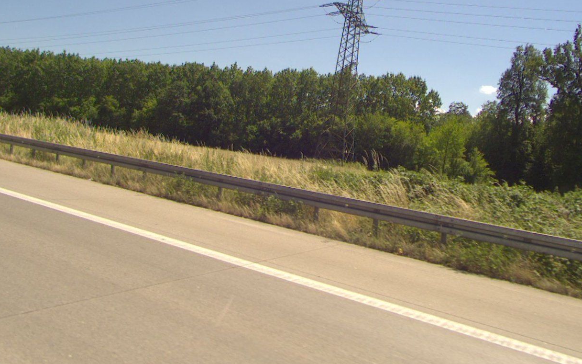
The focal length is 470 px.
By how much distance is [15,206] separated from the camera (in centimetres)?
790

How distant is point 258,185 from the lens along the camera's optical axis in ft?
35.3

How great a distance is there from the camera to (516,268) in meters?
7.60

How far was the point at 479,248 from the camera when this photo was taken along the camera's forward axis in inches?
320

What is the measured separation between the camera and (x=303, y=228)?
31.3 ft

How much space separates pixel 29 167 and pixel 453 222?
11.8 m

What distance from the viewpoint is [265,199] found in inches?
425

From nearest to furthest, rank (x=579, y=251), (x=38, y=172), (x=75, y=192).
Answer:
1. (x=579, y=251)
2. (x=75, y=192)
3. (x=38, y=172)

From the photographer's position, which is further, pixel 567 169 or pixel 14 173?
pixel 567 169

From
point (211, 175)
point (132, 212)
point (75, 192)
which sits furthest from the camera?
point (211, 175)

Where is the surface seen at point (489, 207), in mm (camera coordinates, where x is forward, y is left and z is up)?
(10525, -4416, -543)

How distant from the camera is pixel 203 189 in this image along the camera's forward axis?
11414 millimetres

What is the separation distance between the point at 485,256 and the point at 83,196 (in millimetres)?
7850

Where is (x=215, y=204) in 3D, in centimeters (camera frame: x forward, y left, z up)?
(1084, 173, -50)

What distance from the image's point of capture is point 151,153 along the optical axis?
14058 mm

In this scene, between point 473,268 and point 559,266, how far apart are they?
1.27 m

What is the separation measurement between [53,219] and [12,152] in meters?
10.4

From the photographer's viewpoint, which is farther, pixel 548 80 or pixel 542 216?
pixel 548 80

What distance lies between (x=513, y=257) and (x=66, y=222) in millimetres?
7043

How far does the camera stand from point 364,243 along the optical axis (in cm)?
881

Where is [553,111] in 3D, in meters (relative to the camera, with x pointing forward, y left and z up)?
(75.16, -42.12, 10.89)

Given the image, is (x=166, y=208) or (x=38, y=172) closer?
(x=166, y=208)

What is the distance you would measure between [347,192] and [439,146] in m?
72.4
